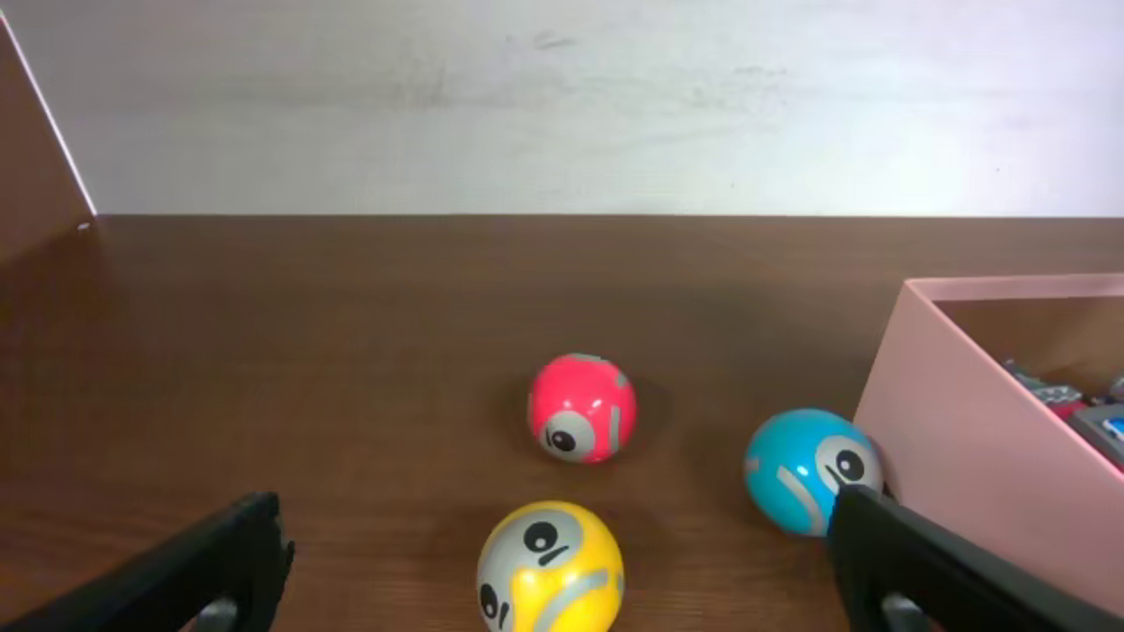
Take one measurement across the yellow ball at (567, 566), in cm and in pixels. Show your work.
Physical span ~ 5.4 cm
Edges: (478, 566), (622, 566)
Span in the image = 622 - 478 = 144 px
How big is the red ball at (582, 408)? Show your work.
Physical span ~ 5.6 cm
Edges: (582, 355), (582, 462)
Span in the image = 462 - 355 = 107 px
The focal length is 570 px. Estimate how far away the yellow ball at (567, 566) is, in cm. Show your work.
Distance = focal length * physical span / span in the image = 570 * 5.4 / 144 = 21.4 cm
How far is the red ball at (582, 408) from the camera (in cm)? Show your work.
Distance = focal length * physical span / span in the image = 570 * 5.6 / 107 = 29.8 cm
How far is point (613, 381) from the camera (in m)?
0.30
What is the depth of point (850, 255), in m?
0.53
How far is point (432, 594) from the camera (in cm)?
25.5
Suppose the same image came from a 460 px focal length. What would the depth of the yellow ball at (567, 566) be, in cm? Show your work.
Distance = focal length * physical span / span in the image = 460 * 5.4 / 144 = 17.2 cm
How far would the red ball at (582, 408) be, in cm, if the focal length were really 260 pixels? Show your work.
Distance = focal length * physical span / span in the image = 260 * 5.6 / 107 = 13.6 cm
